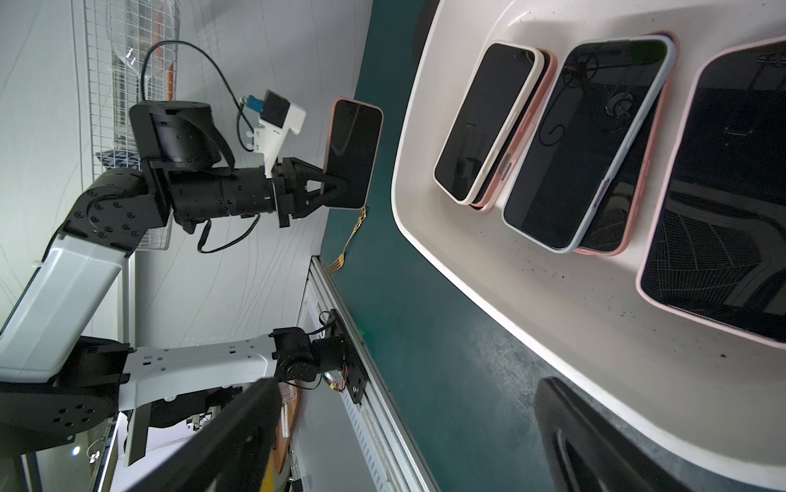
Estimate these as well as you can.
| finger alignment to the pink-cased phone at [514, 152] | right 111 mm and up 38 mm |
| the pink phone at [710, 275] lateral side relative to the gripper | right |
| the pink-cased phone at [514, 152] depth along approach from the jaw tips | 219 mm |
